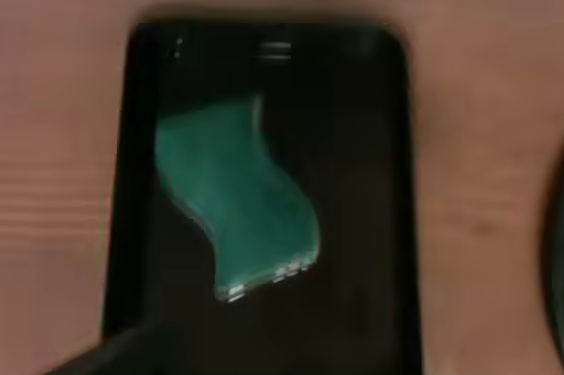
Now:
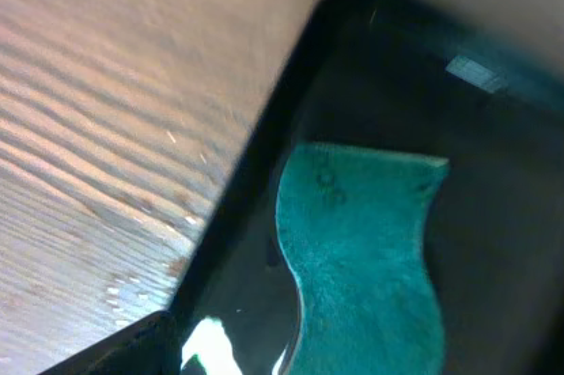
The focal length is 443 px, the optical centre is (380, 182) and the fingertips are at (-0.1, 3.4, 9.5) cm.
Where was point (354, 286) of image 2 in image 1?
[234, 197]
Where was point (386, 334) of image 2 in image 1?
[269, 219]
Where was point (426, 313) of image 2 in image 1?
[291, 192]
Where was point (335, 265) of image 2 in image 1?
[216, 190]
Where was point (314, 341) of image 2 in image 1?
[224, 245]
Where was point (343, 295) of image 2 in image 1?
[230, 207]
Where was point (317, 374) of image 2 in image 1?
[236, 266]
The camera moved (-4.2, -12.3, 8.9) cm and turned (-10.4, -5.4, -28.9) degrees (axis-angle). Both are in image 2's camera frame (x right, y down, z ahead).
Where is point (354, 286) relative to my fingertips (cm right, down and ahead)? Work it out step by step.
Match in image 1: (234, 197)
Lens distortion: small
Corrected for the turn = (234, 197) rotated by (10.4, 5.4, 28.9) degrees = (305, 58)
Disparity in y = 58 - 286 = -228 px
Pixels from centre = 58 - 182 = -124 px
Depth = (focal length · move down - pixels from centre · move ahead) / disparity = (443 · (-12.3) - (-124) · 8.9) / (-228) = (-5448.9 - (-1103.6)) / (-228) = -4345.3 / (-228) = 19.1 cm
Right of the camera = (x - centre x) · depth / focal length = (354 - 380) · 19.1 / 443 = -1.1 cm
Down from the camera = (y - centre y) · depth / focal length = (286 - 182) · 19.1 / 443 = 4.5 cm
From the fingertips = (right, down, depth) - fingertips = (-1.1, 4.5, 19.1) - (-0.1, 3.4, 9.5) = (-1.0, 1.1, 9.6) cm
Is that point where the fingertips would close? no
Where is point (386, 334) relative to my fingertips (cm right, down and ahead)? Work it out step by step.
Match in image 1: (269, 219)
Lens distortion: small
Corrected for the turn = (269, 219) rotated by (10.4, 5.4, 28.9) degrees = (326, 94)
Disparity in y = 94 - 334 = -240 px
Pixels from centre = 94 - 182 = -88 px
Depth = (focal length · move down - pixels from centre · move ahead) / disparity = (443 · (-12.3) - (-88) · 8.9) / (-240) = (-5448.9 - (-783.2)) / (-240) = -4665.7 / (-240) = 19.4 cm
Right of the camera = (x - centre x) · depth / focal length = (386 - 380) · 19.4 / 443 = 0.3 cm
Down from the camera = (y - centre y) · depth / focal length = (334 - 182) · 19.4 / 443 = 6.7 cm
From the fingertips = (right, down, depth) - fingertips = (0.3, 6.7, 19.4) - (-0.1, 3.4, 9.5) = (0.4, 3.3, 9.9) cm
Is that point where the fingertips would close? no
